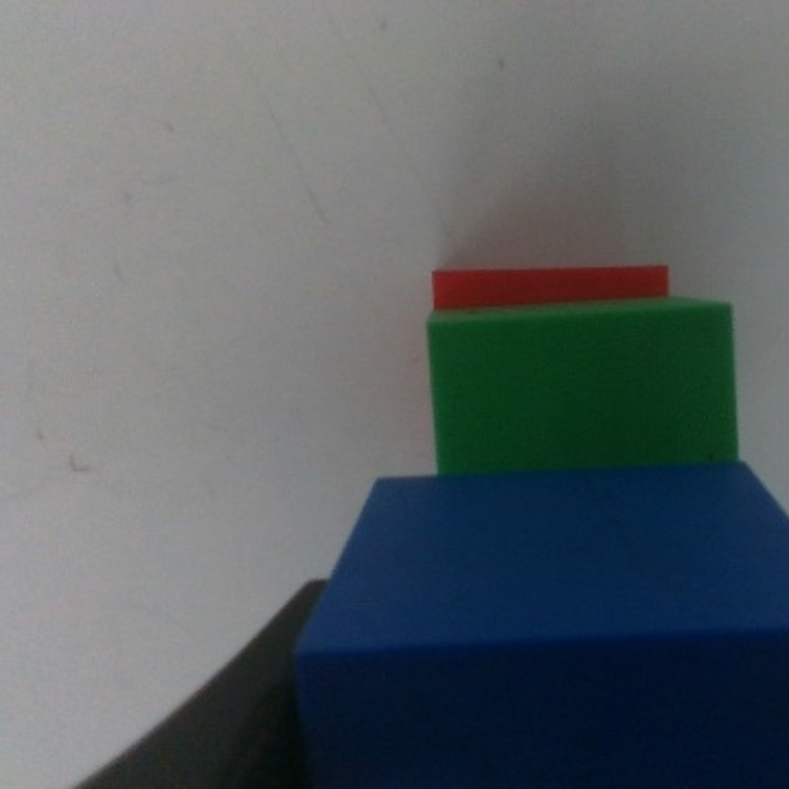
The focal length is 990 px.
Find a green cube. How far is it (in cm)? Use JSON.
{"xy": [586, 384], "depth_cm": 16.0}
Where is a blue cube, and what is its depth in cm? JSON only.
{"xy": [586, 627], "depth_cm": 9.6}
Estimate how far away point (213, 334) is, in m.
0.247
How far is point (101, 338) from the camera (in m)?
0.245
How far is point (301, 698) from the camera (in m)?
0.095
